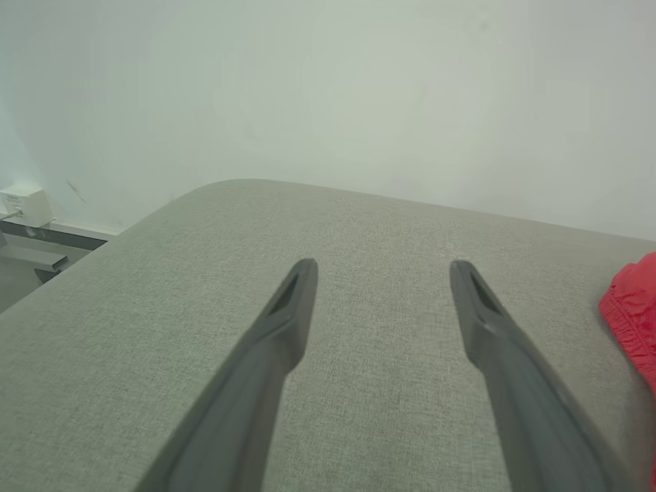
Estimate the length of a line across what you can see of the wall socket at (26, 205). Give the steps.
Real size: about 11.2 cm
Endpoints: (20, 185), (34, 227)
Apparent size = sqrt((34 - 20)^2 + (227 - 185)^2) = 44 px
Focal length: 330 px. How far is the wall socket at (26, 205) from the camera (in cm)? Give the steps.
Distance = focal length * real size / apparent size = 330 * 11.2 / 44 = 84.0 cm
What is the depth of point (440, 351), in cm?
24.3
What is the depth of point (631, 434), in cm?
20.3
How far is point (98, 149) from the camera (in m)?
0.71
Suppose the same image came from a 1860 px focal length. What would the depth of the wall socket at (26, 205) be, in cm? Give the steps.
Distance = focal length * real size / apparent size = 1860 * 11.2 / 44 = 473.5 cm
